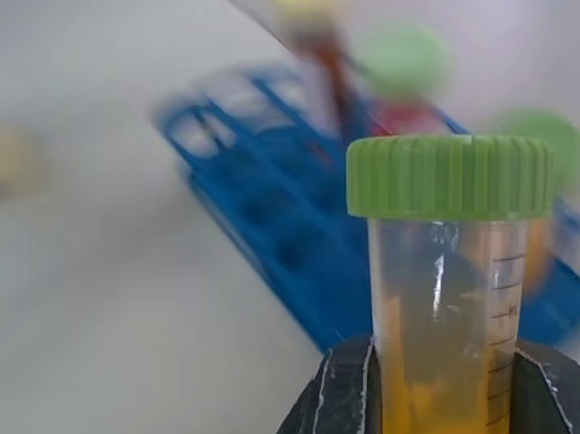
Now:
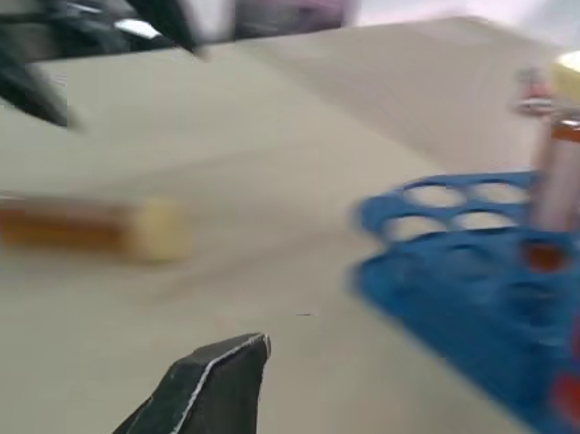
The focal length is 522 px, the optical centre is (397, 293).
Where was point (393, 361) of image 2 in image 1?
[195, 245]
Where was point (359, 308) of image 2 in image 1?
[176, 198]
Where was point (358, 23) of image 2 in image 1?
out of view
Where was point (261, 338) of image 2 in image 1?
on the gripper
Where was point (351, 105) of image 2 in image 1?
out of view
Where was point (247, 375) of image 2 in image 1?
on the gripper
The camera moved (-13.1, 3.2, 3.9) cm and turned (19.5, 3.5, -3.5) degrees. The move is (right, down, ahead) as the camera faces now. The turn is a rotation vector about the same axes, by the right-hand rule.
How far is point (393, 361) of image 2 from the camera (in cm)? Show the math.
Same point in image 1: (195, 245)
Lens distortion: small
Without the rotation = (195, 245) rotated by (-19.5, -3.5, 3.5) degrees = (150, 412)
Parallax in x = 150 - 393 = -243 px
Pixels from centre = 150 - 397 = -247 px
Depth = (focal length * move right - pixels from centre * move ahead) / parallax = (522 * (-13.1) - (-247) * 3.9) / (-243) = (-6838.2 - (-963.3)) / (-243) = -5874.9 / (-243) = 24.2 cm
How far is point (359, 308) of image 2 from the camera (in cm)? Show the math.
Same point in image 1: (176, 198)
Lens distortion: small
Without the rotation = (176, 198) rotated by (-19.5, -3.5, 3.5) degrees = (140, 363)
Parallax in x = 140 - 359 = -219 px
Pixels from centre = 140 - 397 = -257 px
Depth = (focal length * move right - pixels from centre * move ahead) / parallax = (522 * (-13.1) - (-257) * 3.9) / (-219) = (-6838.2 - (-1002.3)) / (-219) = -5835.9 / (-219) = 26.6 cm
